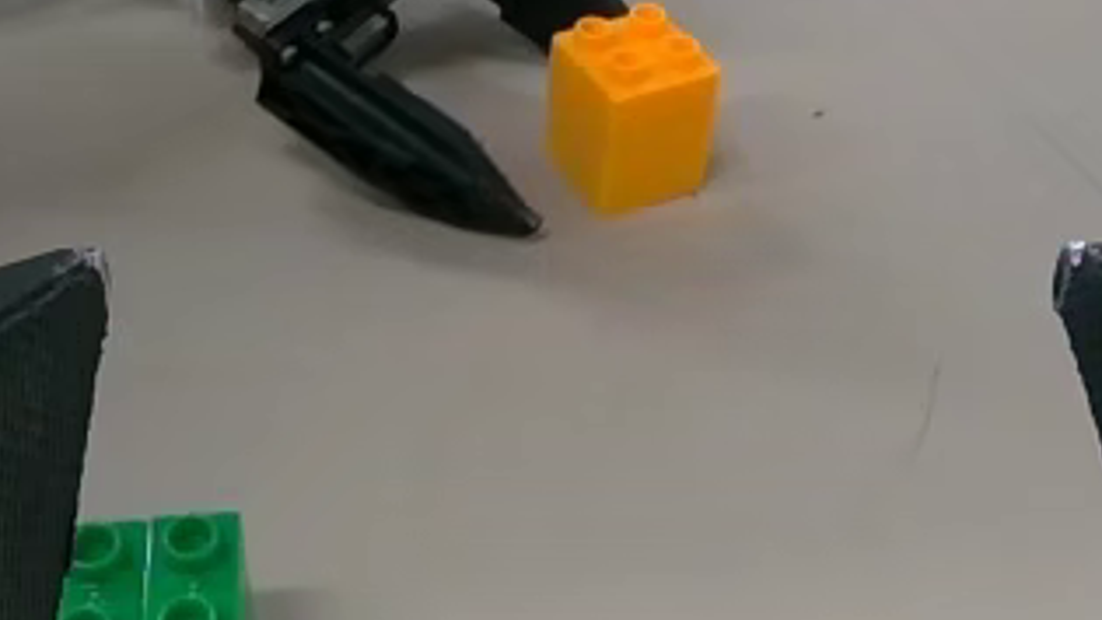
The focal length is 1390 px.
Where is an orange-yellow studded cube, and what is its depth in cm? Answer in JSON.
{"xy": [627, 78], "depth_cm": 32.5}
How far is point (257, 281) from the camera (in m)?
0.319
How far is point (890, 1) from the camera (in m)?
0.427
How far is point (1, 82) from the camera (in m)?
0.372
